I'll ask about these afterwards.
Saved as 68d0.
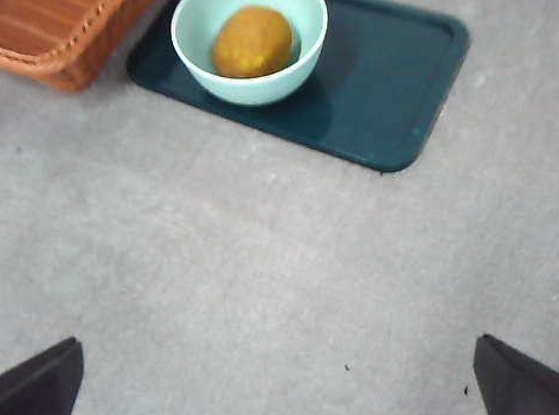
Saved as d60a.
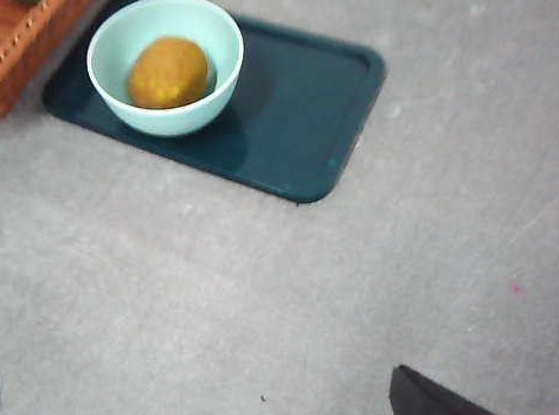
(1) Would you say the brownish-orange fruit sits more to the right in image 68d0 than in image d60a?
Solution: yes
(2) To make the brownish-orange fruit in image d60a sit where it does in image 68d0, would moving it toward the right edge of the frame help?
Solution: yes
